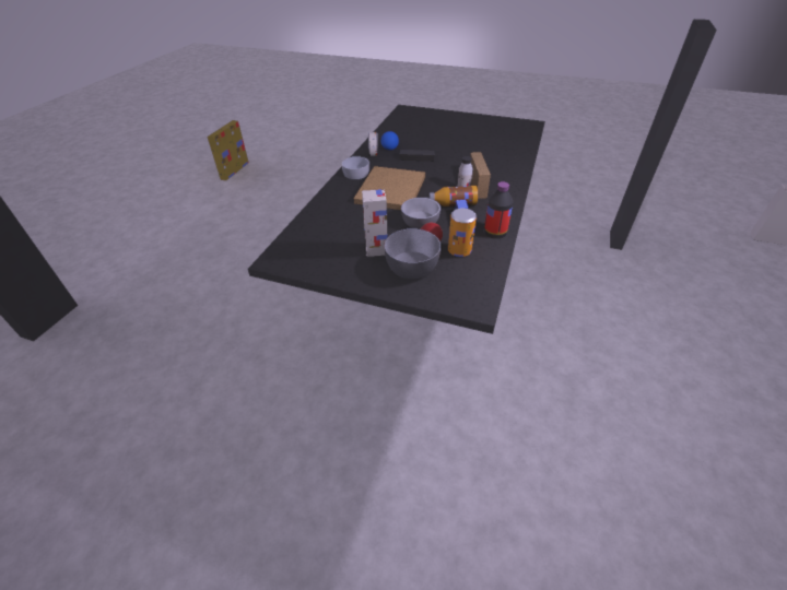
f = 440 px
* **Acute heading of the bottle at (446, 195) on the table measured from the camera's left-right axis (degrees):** 4°
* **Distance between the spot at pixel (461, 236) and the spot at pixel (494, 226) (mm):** 144 millimetres
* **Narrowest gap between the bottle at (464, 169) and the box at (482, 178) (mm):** 14 millimetres
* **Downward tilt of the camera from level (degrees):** 43°
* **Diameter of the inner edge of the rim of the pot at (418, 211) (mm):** 110 millimetres
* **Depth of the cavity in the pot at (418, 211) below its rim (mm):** 43 millimetres
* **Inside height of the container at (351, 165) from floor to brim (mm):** 36 millimetres
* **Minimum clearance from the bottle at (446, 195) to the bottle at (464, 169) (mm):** 26 millimetres
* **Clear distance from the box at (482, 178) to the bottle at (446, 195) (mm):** 12 millimetres
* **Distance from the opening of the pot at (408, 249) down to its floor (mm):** 67 millimetres
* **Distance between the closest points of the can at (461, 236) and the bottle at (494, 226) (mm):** 79 millimetres
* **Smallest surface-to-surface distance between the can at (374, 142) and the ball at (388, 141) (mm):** 13 millimetres
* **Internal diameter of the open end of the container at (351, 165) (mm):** 93 millimetres
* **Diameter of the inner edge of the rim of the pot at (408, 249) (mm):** 145 millimetres
